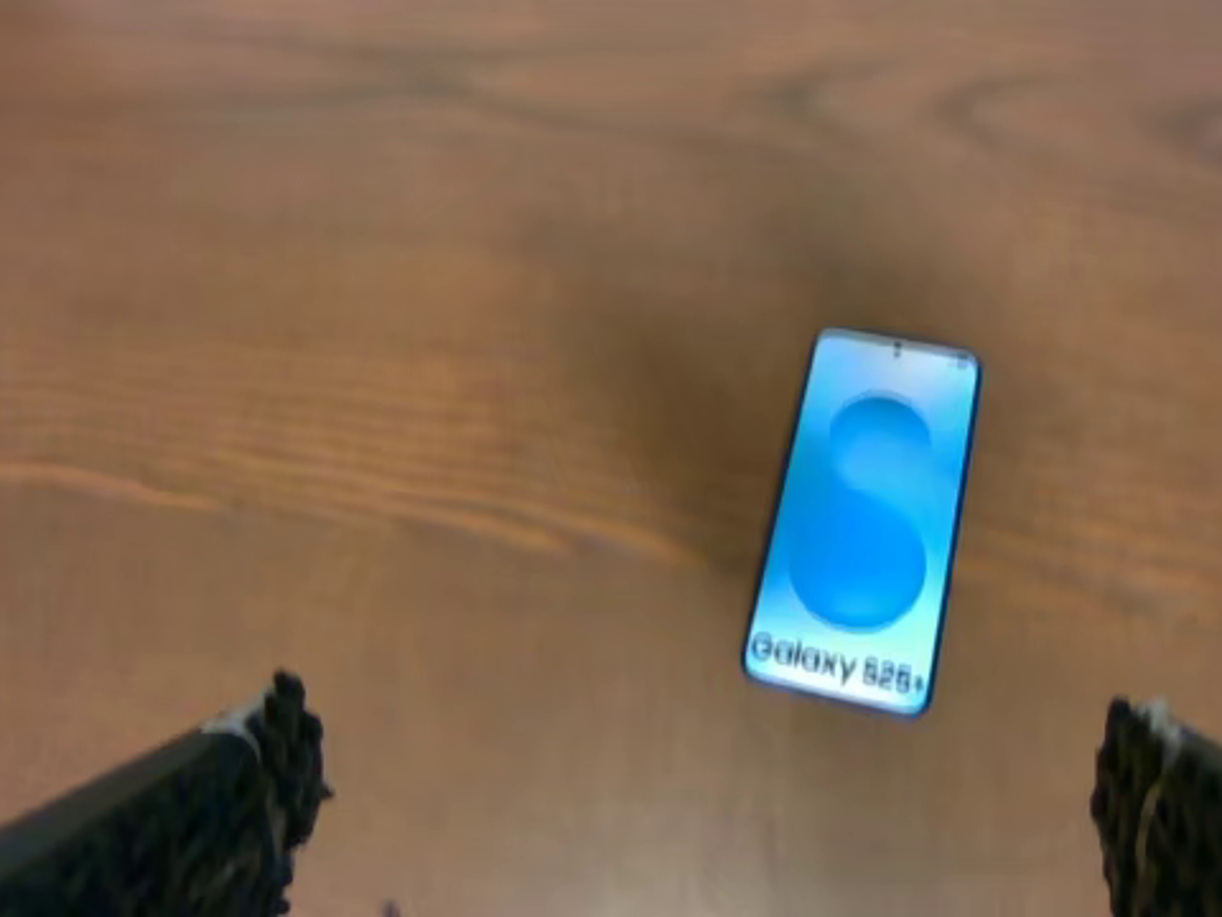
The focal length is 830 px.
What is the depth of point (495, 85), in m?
0.443
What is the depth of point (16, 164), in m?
0.446
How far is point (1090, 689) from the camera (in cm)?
32.1
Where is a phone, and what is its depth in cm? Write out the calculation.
Pixel: (846, 622)
Edges: (832, 695), (903, 341)
Span in the image = √((903 − 832)² + (695 − 341)²) = 361 px
True span ≈ 15.5 cm
Depth = focal length × true span / span in the image = 830 × 15.5 / 361 = 35.6 cm
